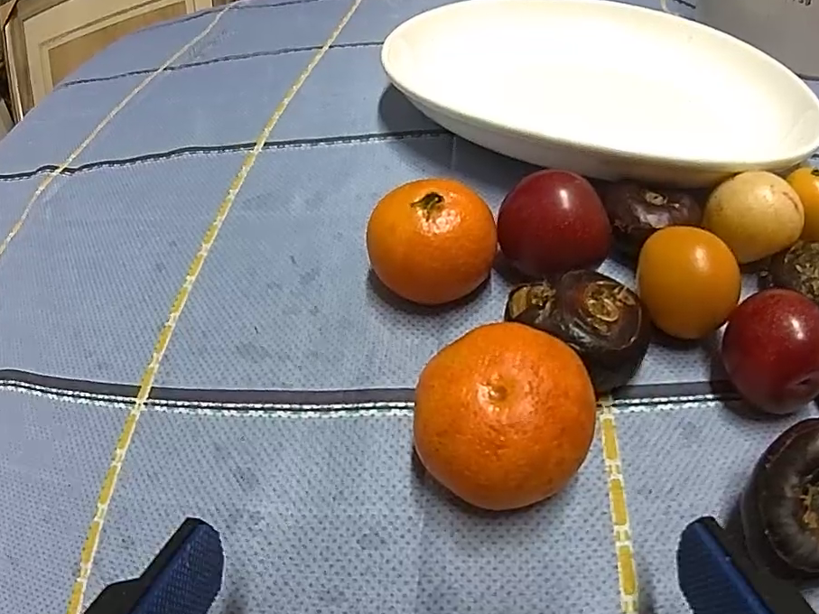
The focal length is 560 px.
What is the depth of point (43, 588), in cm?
13.1
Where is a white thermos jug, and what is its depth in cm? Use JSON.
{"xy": [795, 9], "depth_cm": 31.7}
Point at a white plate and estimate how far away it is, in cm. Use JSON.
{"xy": [590, 87], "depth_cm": 30.2}
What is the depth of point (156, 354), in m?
0.19
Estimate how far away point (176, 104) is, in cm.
33.4
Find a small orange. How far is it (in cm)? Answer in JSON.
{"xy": [504, 421], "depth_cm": 12.4}
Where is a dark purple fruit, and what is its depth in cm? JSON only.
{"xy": [815, 494], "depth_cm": 11.8}
